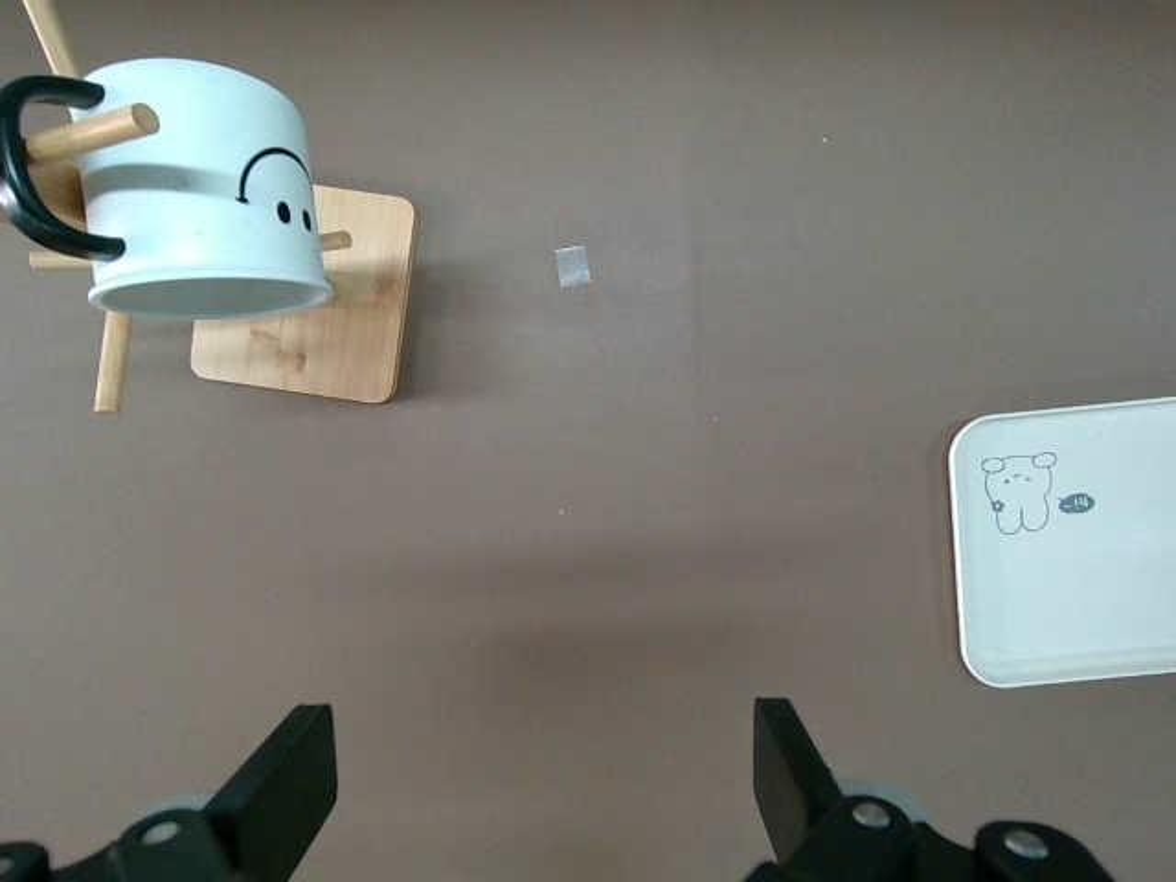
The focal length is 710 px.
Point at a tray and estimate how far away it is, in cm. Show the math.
Location: (1062, 495)
Endpoints: (1060, 411), (1077, 678)
Apparent size = √((1077 − 1060)² + (678 − 411)²) = 268 px
Physical size ≈ 21.5 cm
Distance = focal length × physical size ÷ apparent size = 710 × 21.5 ÷ 268 = 57.0 cm
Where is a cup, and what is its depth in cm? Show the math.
Location: (203, 228)
Endpoints: (136, 61), (177, 317)
Apparent size = √((177 − 136)² + (317 − 61)²) = 259 px
Physical size ≈ 10.4 cm
Distance = focal length × physical size ÷ apparent size = 710 × 10.4 ÷ 259 = 28.5 cm
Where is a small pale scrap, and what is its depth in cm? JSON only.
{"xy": [570, 258], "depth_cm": 55.2}
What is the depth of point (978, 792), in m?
0.573
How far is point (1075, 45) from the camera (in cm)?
53.8
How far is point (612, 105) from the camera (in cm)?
54.5
